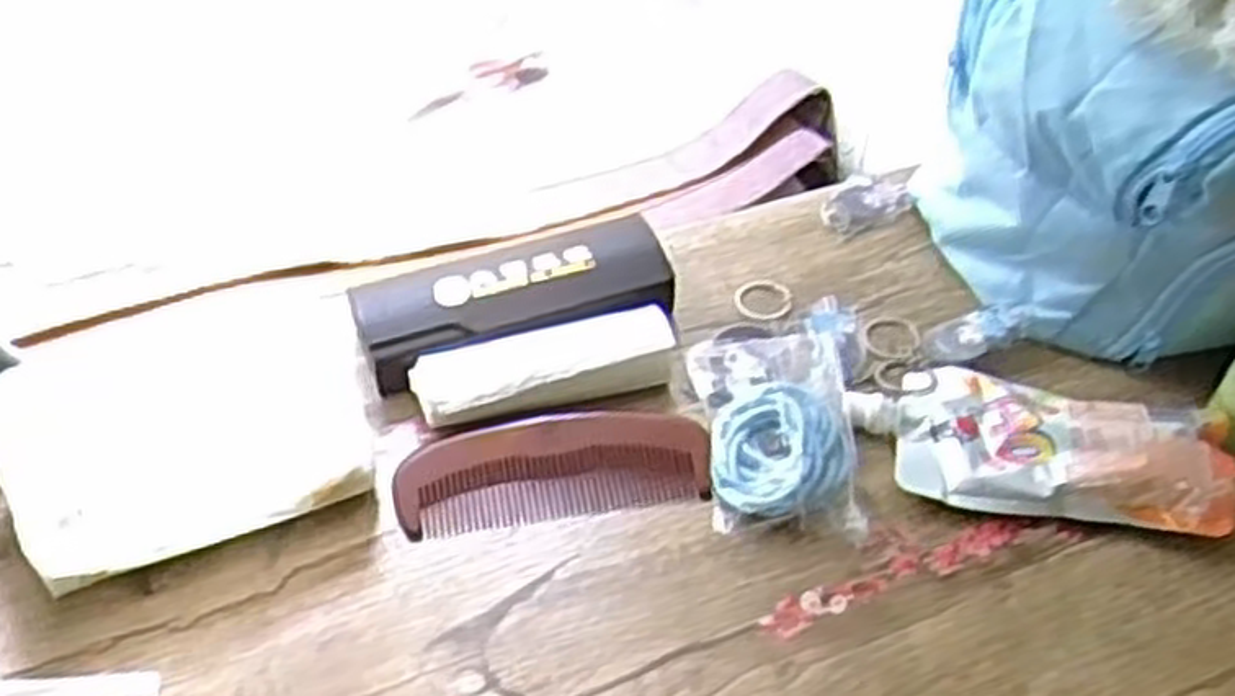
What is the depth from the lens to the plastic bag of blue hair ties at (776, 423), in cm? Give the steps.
Opposite edges: (771, 336), (769, 526)
Physical span across the line of sight ≈ 9.0 cm
Apparent span = √((771 - 769)² + (526 - 336)²) = 190 px
Focal length ≈ 1190 px
Distance = focal length × physical span / apparent span = 1190 × 9.0 / 190 = 56.4 cm
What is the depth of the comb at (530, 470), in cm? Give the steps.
Opposite edges: (391, 492), (709, 443)
Physical span across the line of sight ≈ 14.9 cm
Apparent span = √((709 - 391)² + (492 - 443)²) = 322 px
Distance = focal length × physical span / apparent span = 1190 × 14.9 / 322 = 55.1 cm
